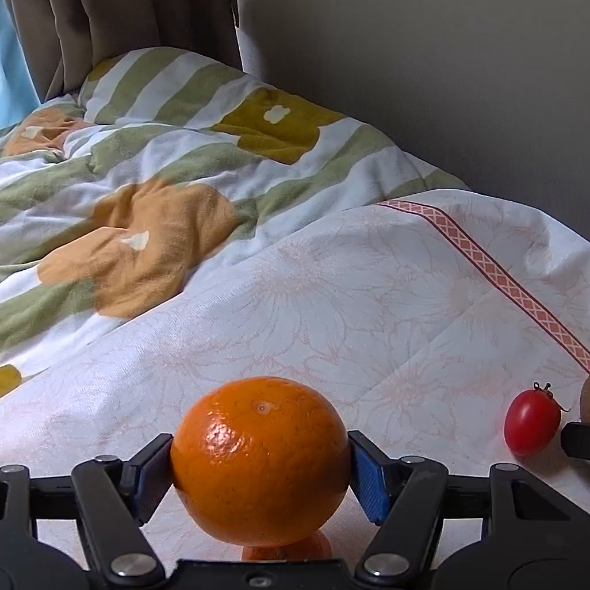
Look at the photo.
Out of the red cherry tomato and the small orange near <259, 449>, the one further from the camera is the red cherry tomato.
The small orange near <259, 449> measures 5.4 cm across.
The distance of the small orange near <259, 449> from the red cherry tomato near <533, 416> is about 15.2 cm.
